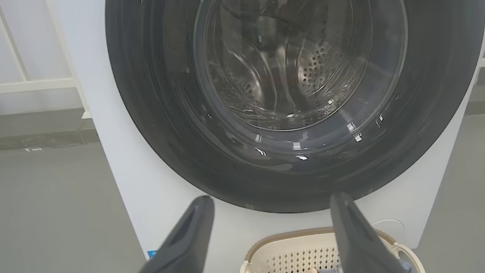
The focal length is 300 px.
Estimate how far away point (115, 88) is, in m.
0.375
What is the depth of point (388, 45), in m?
0.417
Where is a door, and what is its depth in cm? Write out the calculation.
Location: (149, 121)
Endpoints: (114, 77), (471, 77)
Span in pixels = 471 - 114 = 357 px
Real span: about 46.3 cm
Depth = focal length * real span / span in pixels = 300 * 46.3 / 357 = 38.9 cm
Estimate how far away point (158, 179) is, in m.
0.451
